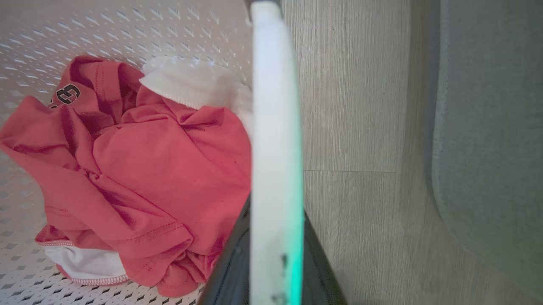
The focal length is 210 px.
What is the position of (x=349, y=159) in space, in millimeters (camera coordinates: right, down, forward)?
(128, 14, 341)

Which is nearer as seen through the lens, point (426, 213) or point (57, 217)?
point (57, 217)

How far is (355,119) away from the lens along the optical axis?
1.116 feet

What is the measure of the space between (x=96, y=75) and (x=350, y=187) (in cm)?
34.6

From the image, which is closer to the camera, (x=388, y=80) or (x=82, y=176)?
(x=82, y=176)

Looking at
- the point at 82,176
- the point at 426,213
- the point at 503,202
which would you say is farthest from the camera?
the point at 426,213

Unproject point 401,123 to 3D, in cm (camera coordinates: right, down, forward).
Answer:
(20.6, -4.3, 32.8)

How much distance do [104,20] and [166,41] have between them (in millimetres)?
42

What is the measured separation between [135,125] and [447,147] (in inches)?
10.19

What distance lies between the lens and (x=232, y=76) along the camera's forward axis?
174 mm

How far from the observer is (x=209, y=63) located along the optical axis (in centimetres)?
16.7

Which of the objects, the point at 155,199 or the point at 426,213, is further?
the point at 426,213

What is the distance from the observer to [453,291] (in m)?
0.322

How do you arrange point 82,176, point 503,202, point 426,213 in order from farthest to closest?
point 426,213 → point 82,176 → point 503,202

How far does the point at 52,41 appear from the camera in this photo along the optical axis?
0.155m

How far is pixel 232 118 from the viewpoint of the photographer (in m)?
0.174

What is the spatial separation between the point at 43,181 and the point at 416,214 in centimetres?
44.3

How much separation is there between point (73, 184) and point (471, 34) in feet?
1.036

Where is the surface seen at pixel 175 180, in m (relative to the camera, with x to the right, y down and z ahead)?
(-0.072, 0.023, 0.159)

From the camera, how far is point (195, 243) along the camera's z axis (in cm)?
16.0

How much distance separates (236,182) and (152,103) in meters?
0.103

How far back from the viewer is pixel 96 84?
0.574 feet

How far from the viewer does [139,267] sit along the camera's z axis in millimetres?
157
